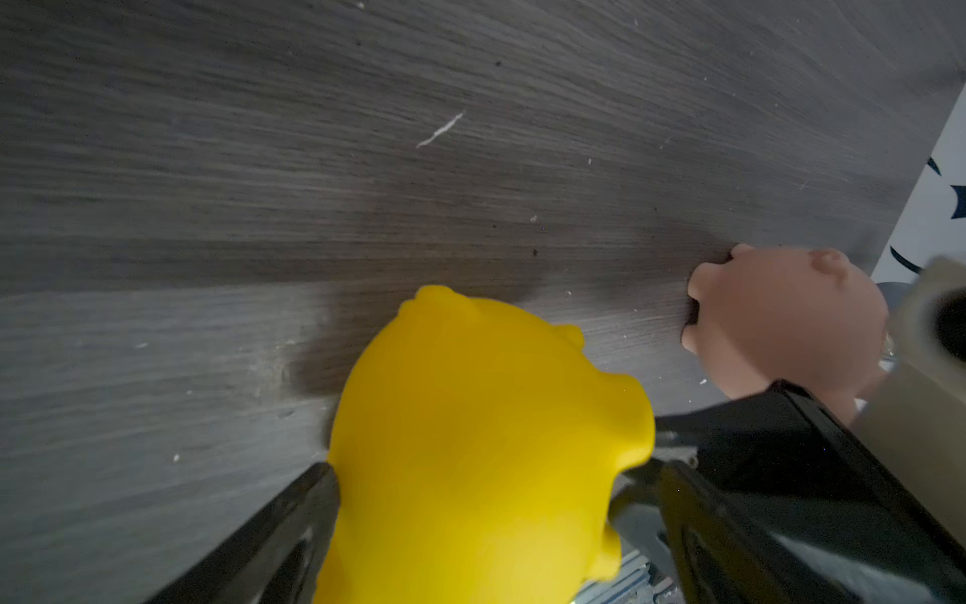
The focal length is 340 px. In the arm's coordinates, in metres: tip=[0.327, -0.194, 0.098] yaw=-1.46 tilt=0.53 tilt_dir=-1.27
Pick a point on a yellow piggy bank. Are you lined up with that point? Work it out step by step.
Yellow piggy bank: at (488, 437)
Spot straight below the gripper: (492, 481)
Error right in the image ≈ -0.004 m
Error up in the image ≈ 0.022 m
Image right, in the arm's axes = (cos(yaw), sin(yaw)) = (cos(-1.46), sin(-1.46)) = (0.111, -0.994)
Image up, in the arm's axes = (-sin(yaw), cos(yaw)) = (0.994, 0.111)
Move = error right * image right + error up * image up = -0.004 * (0.111, -0.994) + 0.022 * (0.994, 0.111) = (0.021, 0.006) m
Target = tip + move = (0.327, -0.194) + (0.021, 0.006) = (0.348, -0.188) m
Distance to move = sqrt(0.021^2 + 0.006^2) = 0.022 m
Lined up (within 0.02 m)? 0.022 >= 0.02, so no
